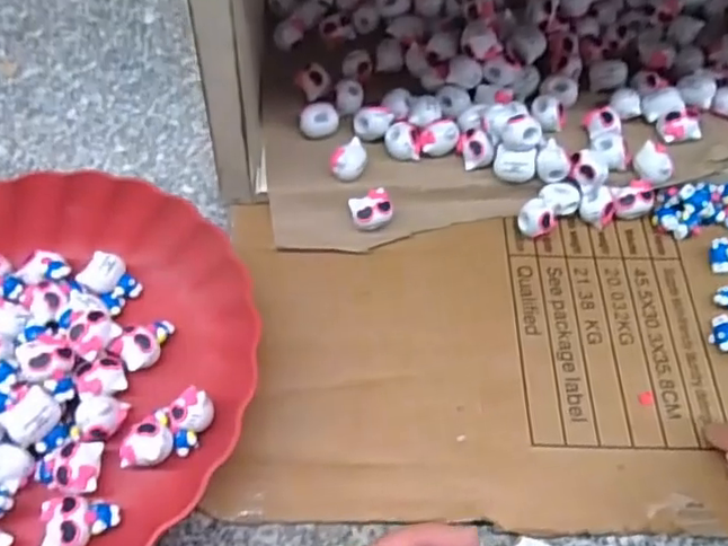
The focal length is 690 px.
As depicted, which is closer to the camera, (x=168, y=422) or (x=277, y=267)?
(x=168, y=422)

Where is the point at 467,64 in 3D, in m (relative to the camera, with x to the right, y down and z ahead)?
(0.071, -0.144, 0.475)

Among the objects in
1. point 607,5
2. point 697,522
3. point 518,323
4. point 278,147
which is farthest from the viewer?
point 607,5

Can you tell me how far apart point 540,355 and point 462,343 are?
46 mm

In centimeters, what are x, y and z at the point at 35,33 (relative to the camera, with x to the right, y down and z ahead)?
(-26.3, -19.2, 55.0)

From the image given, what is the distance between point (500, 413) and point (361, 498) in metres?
0.09

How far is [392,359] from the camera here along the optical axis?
1.322 ft

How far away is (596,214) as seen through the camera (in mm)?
441

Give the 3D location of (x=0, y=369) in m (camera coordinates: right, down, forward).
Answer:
(-0.193, 0.051, 0.365)

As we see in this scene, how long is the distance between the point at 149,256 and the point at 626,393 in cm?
29.8

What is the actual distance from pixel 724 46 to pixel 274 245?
353 mm

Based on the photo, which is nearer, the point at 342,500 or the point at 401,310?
the point at 342,500

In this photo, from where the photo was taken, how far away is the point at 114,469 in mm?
360

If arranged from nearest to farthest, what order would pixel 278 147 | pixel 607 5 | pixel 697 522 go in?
pixel 697 522, pixel 278 147, pixel 607 5

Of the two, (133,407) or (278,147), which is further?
(278,147)

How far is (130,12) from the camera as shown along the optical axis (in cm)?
56.6

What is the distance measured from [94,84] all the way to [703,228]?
448mm

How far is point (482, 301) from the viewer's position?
1.373ft

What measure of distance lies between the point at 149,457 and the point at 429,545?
0.15 meters

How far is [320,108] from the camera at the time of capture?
46.8 centimetres

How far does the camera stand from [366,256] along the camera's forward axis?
17.21 inches

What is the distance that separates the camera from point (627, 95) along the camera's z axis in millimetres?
481

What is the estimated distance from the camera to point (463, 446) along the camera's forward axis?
0.37 m
